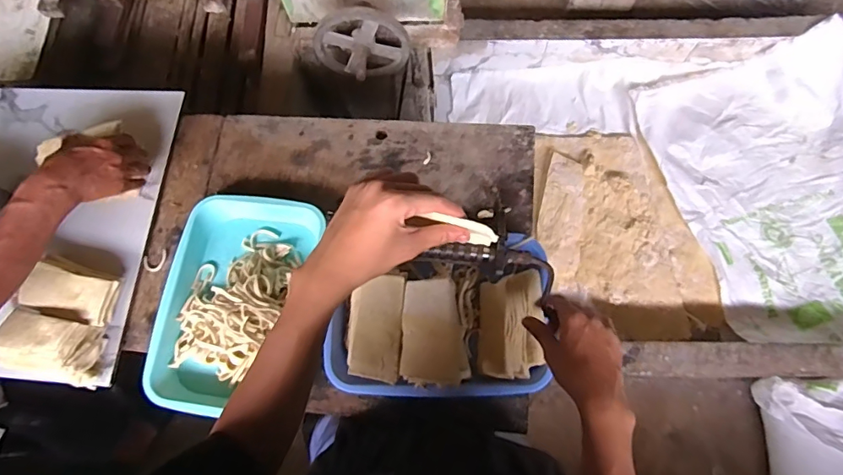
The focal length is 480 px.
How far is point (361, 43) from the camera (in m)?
0.949
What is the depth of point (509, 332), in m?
0.628
